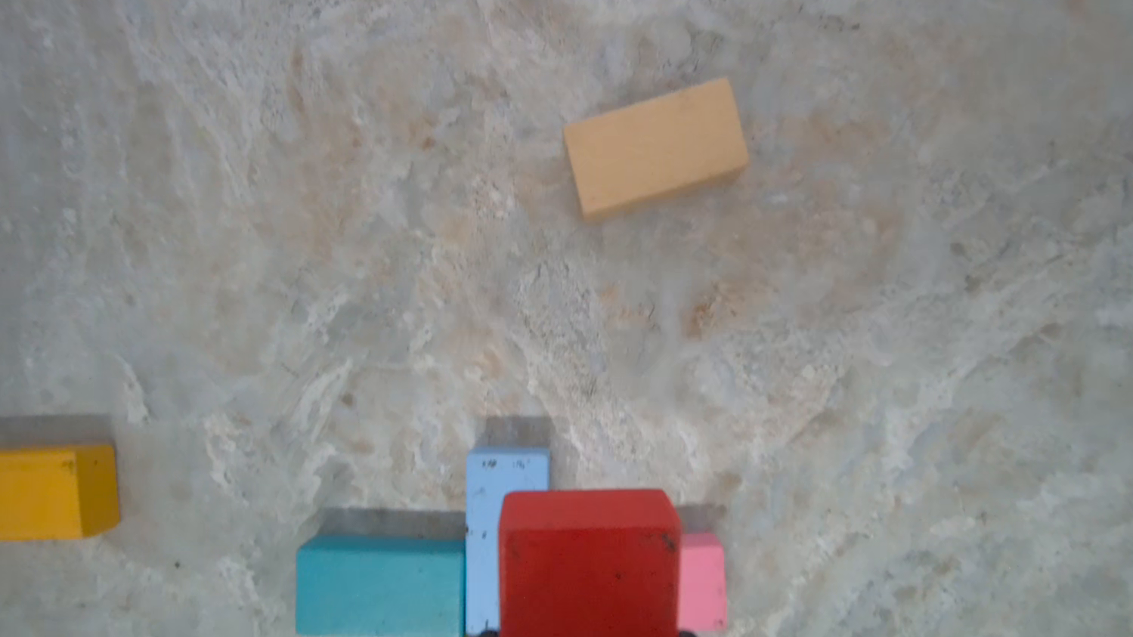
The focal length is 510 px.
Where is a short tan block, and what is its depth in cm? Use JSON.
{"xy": [656, 148], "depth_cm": 17.5}
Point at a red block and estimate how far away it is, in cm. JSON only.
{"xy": [586, 624], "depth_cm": 8.1}
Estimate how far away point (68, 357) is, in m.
0.19
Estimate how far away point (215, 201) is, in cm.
18.7
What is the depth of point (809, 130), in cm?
19.0
